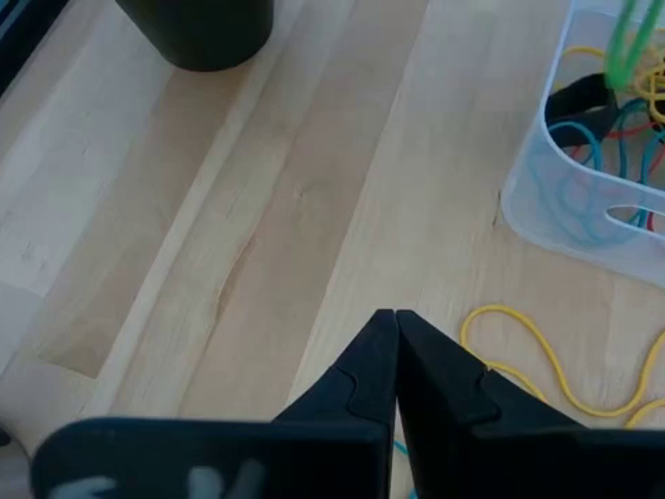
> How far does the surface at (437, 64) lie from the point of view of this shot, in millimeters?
284 mm
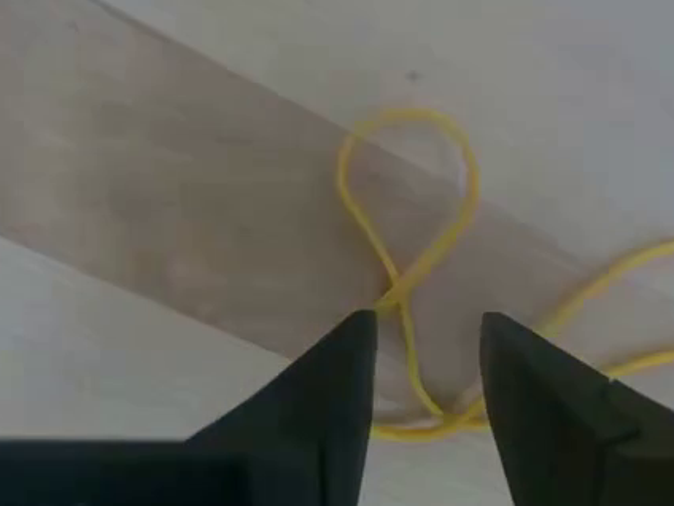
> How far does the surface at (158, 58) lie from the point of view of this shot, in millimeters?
92 mm
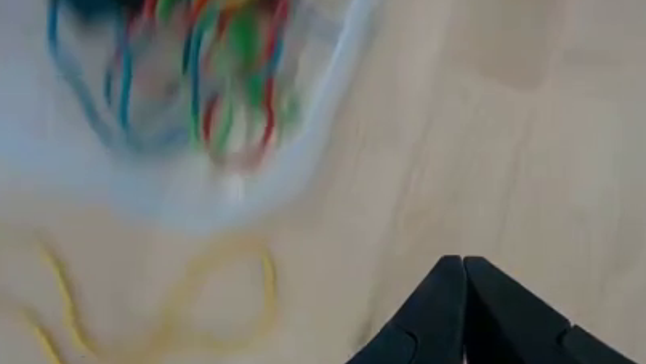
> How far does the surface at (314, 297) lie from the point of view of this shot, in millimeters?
218 mm
